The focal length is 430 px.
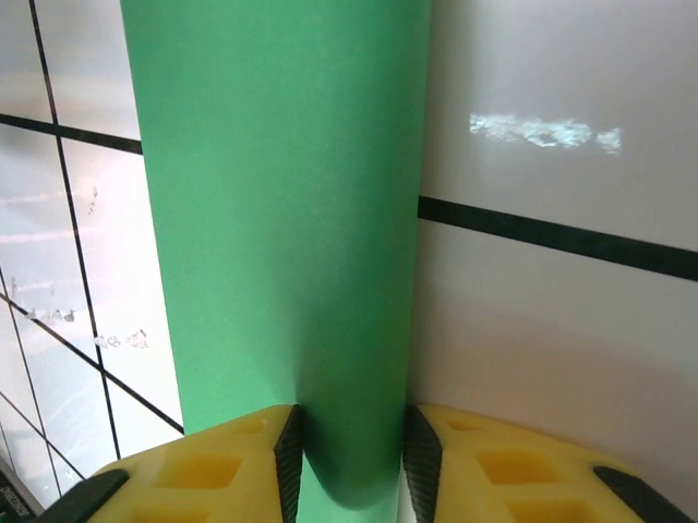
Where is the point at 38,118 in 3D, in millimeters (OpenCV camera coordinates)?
(-111, -53, 153)

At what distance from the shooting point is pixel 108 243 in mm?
149

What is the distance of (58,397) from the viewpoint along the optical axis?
23.4 centimetres

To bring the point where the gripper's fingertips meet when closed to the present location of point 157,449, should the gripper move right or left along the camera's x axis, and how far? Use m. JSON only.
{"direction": "left", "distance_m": 0.034}

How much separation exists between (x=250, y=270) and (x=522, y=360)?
5.6 centimetres

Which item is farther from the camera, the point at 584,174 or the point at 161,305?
the point at 161,305

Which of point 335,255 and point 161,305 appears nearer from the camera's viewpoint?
point 335,255

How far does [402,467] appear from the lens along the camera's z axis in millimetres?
95

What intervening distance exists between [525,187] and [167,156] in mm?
78

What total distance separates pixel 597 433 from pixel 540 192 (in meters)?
0.041

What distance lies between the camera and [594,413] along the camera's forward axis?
0.228 feet

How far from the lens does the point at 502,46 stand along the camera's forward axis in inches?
2.45

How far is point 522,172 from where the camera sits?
0.066 m

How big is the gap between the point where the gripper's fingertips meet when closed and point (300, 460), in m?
0.017

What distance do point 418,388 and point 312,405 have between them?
0.88 inches

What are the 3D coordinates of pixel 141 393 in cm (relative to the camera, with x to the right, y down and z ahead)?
(-8.2, 5.1, 16.9)

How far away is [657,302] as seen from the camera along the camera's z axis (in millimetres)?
60

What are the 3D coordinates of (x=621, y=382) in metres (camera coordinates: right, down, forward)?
(0.042, 0.018, 0.066)

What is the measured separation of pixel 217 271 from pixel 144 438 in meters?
0.121

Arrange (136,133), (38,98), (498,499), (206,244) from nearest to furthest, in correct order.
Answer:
1. (498,499)
2. (206,244)
3. (136,133)
4. (38,98)

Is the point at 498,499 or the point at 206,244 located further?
the point at 206,244

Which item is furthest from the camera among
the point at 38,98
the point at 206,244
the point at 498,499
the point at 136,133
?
the point at 38,98

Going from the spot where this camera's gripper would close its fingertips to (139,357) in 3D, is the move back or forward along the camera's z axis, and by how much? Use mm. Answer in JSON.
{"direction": "forward", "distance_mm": 68}

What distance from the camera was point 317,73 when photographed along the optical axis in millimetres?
66

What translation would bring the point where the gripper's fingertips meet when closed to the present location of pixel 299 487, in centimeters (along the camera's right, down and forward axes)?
(-1.3, 1.6, 0.3)

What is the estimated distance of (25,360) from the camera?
0.253 metres
